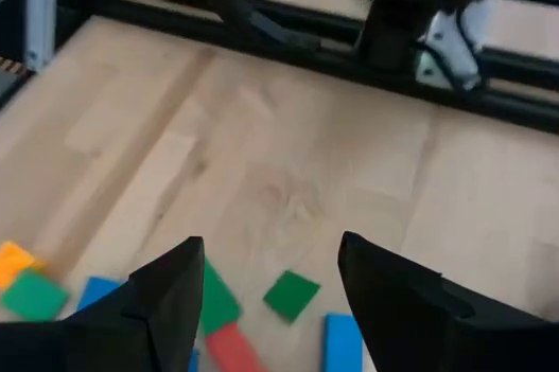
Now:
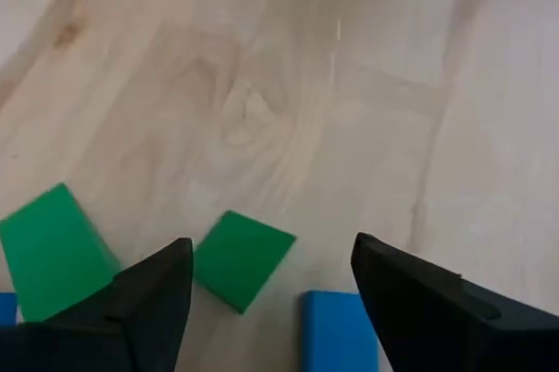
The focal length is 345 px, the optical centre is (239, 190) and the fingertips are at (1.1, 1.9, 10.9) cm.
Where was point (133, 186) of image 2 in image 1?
[237, 255]
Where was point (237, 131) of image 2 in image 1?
[291, 226]
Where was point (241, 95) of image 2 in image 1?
[293, 206]
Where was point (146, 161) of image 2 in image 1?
[244, 241]
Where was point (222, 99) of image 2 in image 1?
[283, 207]
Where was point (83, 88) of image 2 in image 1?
[209, 200]
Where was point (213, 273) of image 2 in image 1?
[277, 303]
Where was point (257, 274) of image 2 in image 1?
[299, 304]
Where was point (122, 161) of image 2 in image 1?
[231, 241]
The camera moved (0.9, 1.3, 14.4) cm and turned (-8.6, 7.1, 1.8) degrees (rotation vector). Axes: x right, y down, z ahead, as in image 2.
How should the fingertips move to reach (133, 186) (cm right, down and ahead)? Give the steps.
In image 1: (237, 255)
Lens distortion: small
Without the rotation = (237, 255) rotated by (8.6, -7.1, -1.8) degrees = (196, 203)
Parallax in x = 196 - 133 = 63 px
Pixels from centre = 196 - 239 = -43 px
Depth = (focal length * move right - pixels from centre * move ahead) / parallax = (345 * 0.9 - (-43) * 14.4) / 63 = (310.5 - (-619.2)) / 63 = 929.7 / 63 = 14.8 cm
Right of the camera = (x - centre x) * depth / focal length = (133 - 239) * 14.8 / 345 = -4.5 cm
Down from the camera = (y - centre y) * depth / focal length = (186 - 190) * 14.8 / 345 = -0.2 cm
Offset = (right, down, depth) - fingertips = (-4.5, -0.2, 14.8) - (1.1, 1.9, 10.9) = (-5.6, -2.1, 3.9) cm
Is that point where the fingertips would close? no
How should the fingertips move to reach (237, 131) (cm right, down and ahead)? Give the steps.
In image 1: (291, 226)
Lens distortion: small
Without the rotation = (291, 226) rotated by (8.6, -7.1, -1.8) degrees = (248, 173)
Parallax in y = 173 - 131 = 42 px
Pixels from centre = 173 - 190 = -17 px
Depth = (focal length * move down - pixels from centre * move ahead) / parallax = (345 * 1.3 - (-17) * 14.4) / 42 = (448.5 - (-244.8)) / 42 = 693.3 / 42 = 16.5 cm
Right of the camera = (x - centre x) * depth / focal length = (237 - 239) * 16.5 / 345 = -0.1 cm
Down from the camera = (y - centre y) * depth / focal length = (131 - 190) * 16.5 / 345 = -2.8 cm
Offset = (right, down, depth) - fingertips = (-0.1, -2.8, 16.5) - (1.1, 1.9, 10.9) = (-1.2, -4.7, 5.6) cm
Is that point where the fingertips would close? no
